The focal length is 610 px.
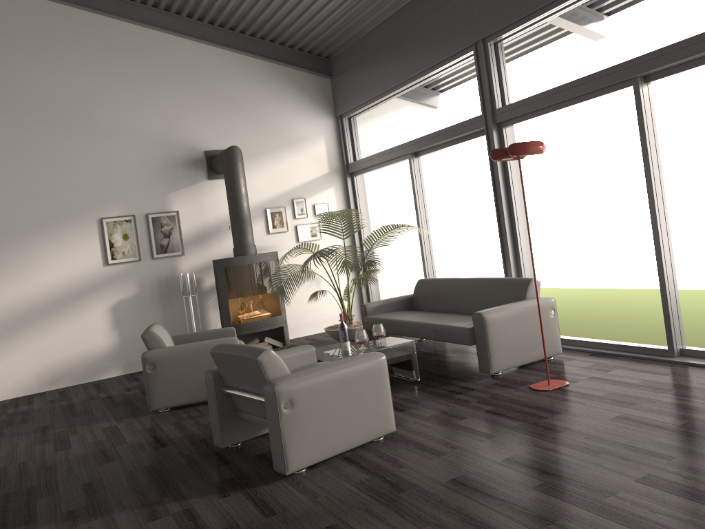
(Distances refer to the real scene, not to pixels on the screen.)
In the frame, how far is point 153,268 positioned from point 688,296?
667 cm

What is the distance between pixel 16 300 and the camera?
6939mm

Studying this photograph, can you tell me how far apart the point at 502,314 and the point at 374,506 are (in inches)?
97.8

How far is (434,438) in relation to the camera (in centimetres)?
372

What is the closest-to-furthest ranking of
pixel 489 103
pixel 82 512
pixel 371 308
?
1. pixel 82 512
2. pixel 489 103
3. pixel 371 308

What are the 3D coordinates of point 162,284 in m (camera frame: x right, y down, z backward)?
(-2.40, 0.55, -7.70)

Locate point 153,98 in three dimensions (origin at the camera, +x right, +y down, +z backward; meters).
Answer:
(-2.54, -1.81, -7.78)

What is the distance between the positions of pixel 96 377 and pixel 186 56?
166 inches

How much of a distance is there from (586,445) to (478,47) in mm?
4206

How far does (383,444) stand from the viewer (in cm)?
373

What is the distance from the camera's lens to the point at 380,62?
305 inches

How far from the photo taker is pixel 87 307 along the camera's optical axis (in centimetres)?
728

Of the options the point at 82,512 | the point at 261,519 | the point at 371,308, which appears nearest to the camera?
the point at 261,519

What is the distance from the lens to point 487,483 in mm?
2986

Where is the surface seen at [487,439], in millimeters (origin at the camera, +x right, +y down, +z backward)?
(792, 1164, -3572)

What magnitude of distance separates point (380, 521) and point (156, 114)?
638cm

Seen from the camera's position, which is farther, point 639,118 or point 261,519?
point 639,118

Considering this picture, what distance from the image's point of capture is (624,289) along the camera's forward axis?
889cm

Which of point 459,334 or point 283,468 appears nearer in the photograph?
point 283,468

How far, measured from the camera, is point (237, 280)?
7.44m

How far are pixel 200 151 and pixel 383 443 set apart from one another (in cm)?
538

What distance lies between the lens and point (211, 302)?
26.2 ft

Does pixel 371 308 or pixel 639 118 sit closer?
pixel 639 118
